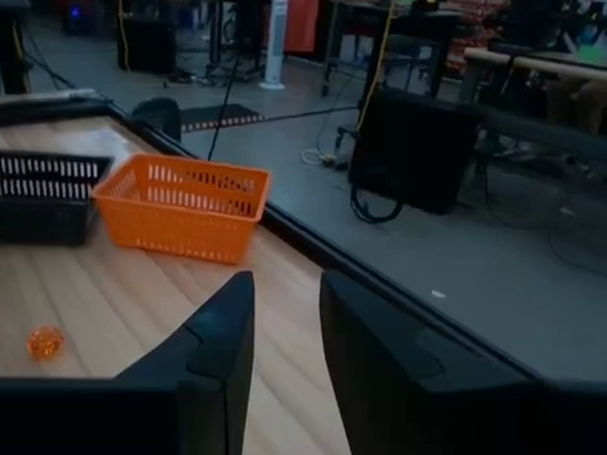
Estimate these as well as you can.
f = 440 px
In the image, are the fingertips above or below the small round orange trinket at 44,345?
Above
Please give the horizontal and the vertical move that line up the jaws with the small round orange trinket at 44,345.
Left: 147 mm, down: 130 mm
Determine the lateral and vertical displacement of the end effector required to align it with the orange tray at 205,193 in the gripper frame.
Left: 54 mm, down: 87 mm
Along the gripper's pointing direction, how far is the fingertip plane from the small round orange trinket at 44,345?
Roughly 150 mm
